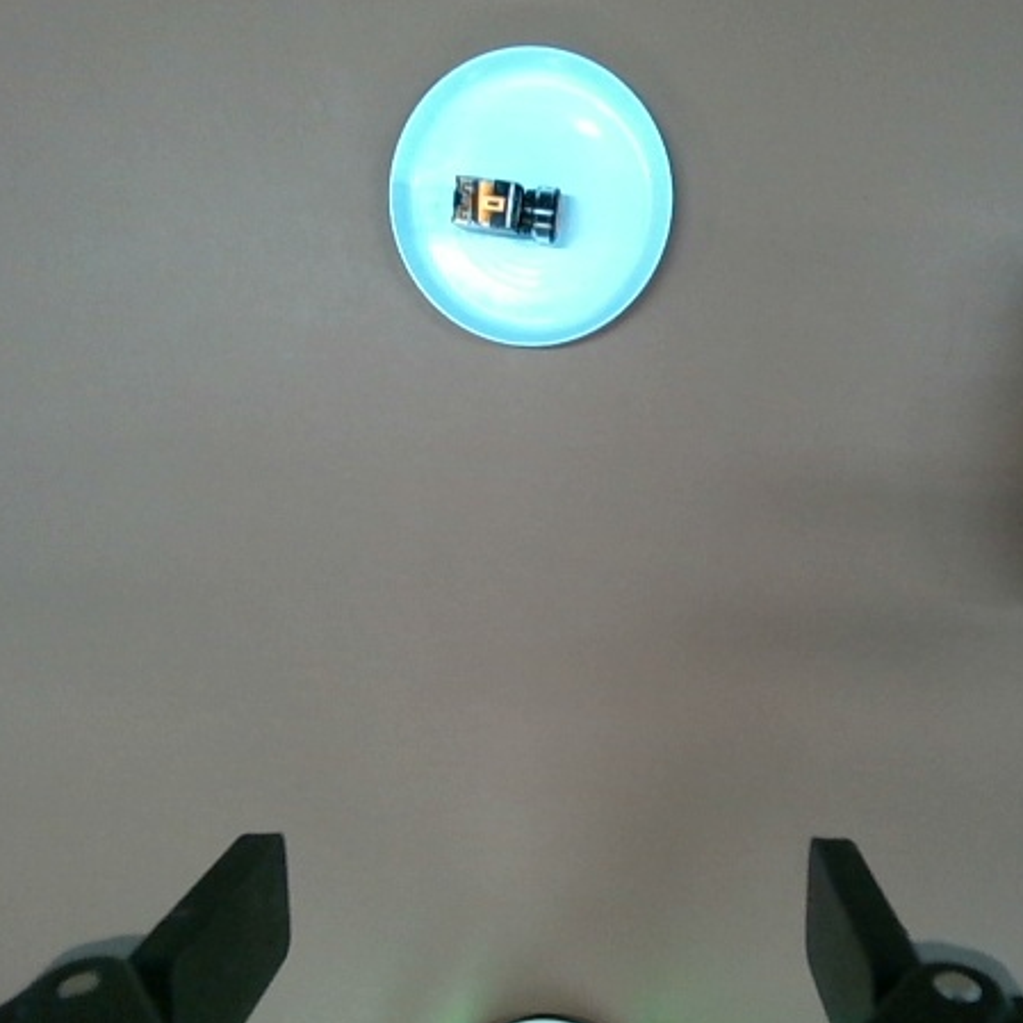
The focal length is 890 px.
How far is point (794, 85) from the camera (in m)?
0.568
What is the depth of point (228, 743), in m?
0.680
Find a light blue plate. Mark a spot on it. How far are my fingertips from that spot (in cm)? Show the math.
Where the fingertips would meet: pixel (548, 885), depth ~ 16.4 cm
Light blue plate: pixel (534, 119), depth ~ 57.1 cm
Ahead = object depth - fingertip depth = 57.1 - 16.4 = 40.7 cm
Right of the fingertips ~ -3.5 cm
Down from the fingertips ~ -34.3 cm
Total distance = sqrt(ahead**2 + right**2 + down**2) = sqrt(40.7**2 + (-3.5)**2 + (-34.3)**2) = 53.3 cm
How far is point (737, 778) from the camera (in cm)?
67.1
